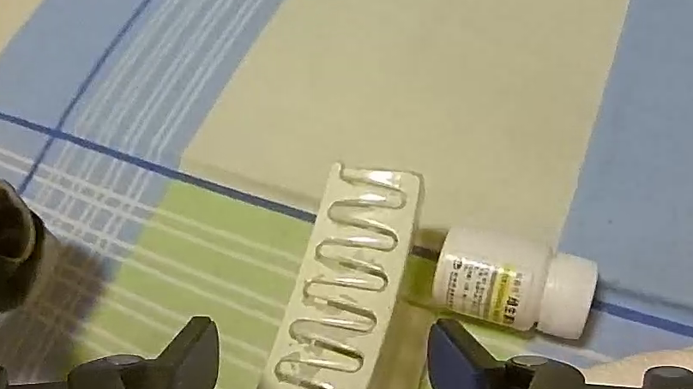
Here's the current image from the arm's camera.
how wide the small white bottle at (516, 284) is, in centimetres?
roughly 2.6 cm
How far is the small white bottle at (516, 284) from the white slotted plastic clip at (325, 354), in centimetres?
roughly 5.9 cm
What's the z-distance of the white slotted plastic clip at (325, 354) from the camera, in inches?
roughly 6.3 in
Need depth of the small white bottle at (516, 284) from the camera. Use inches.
roughly 7.0 in
